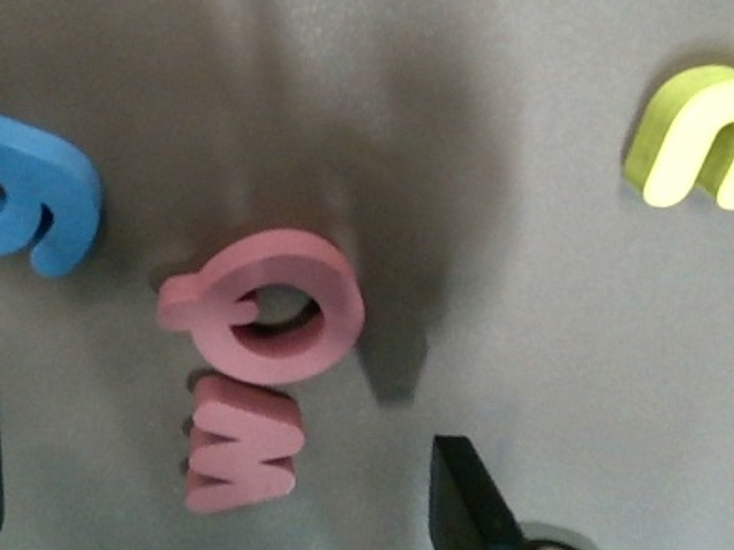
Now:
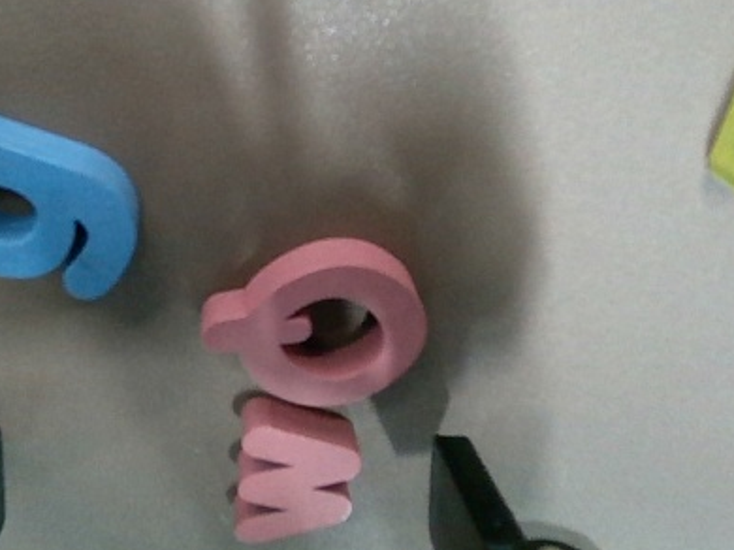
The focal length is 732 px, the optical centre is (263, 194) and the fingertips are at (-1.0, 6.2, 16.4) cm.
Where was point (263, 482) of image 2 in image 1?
[213, 455]
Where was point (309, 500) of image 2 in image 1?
[255, 473]
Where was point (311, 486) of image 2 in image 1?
[257, 460]
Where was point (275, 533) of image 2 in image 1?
[224, 505]
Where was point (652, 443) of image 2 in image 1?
[577, 431]
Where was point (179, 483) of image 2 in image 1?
[135, 453]
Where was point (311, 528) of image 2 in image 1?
[257, 500]
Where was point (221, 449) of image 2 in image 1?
[174, 422]
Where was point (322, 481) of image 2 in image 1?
[267, 455]
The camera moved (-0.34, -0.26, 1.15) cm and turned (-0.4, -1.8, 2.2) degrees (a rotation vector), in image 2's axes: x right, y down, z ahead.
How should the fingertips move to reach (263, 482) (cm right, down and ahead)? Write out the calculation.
Same point in image 1: (213, 455)
Lens distortion: small
With the camera's turn undone = (213, 455) rotated by (0.4, 1.8, -2.2) degrees = (246, 450)
Shift in y = 450 - 482 = -32 px
Pixels from centre = 450 - 194 = 256 px
Depth = (focal length * move down - pixels from centre * move ahead) / shift = (732 * (-0.26) - 256 * 1.15) / (-32) = (-190.32 - 294.4) / (-32) = -484.72 / (-32) = 15.1 cm
Right of the camera = (x - centre x) * depth / focal length = (263 - 263) * 15.1 / 732 = 0.0 cm
Down from the camera = (y - centre y) * depth / focal length = (482 - 194) * 15.1 / 732 = 5.9 cm
Offset = (right, down, depth) - fingertips = (0.0, 5.9, 15.1) - (-1.0, 6.2, 16.4) = (1.0, -0.3, -1.3) cm
Between the fingers? yes
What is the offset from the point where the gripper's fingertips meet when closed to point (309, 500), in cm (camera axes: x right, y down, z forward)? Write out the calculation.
Same point in image 1: (255, 473)
Lens distortion: small
With the camera's turn undone = (255, 473) rotated by (0.4, 1.8, -2.2) degrees = (289, 467)
Shift in y = 467 - 500 = -33 px
Pixels from centre = 467 - 194 = 273 px
Depth = (focal length * move down - pixels from centre * move ahead) / shift = (732 * (-0.26) - 273 * 1.15) / (-33) = (-190.32 - 313.95) / (-33) = -504.27 / (-33) = 15.3 cm
Right of the camera = (x - centre x) * depth / focal length = (309 - 263) * 15.3 / 732 = 1.0 cm
Down from the camera = (y - centre y) * depth / focal length = (500 - 194) * 15.3 / 732 = 6.4 cm
Offset = (right, down, depth) - fingertips = (1.0, 6.4, 15.3) - (-1.0, 6.2, 16.4) = (2.0, 0.2, -1.1) cm
Between the fingers? yes
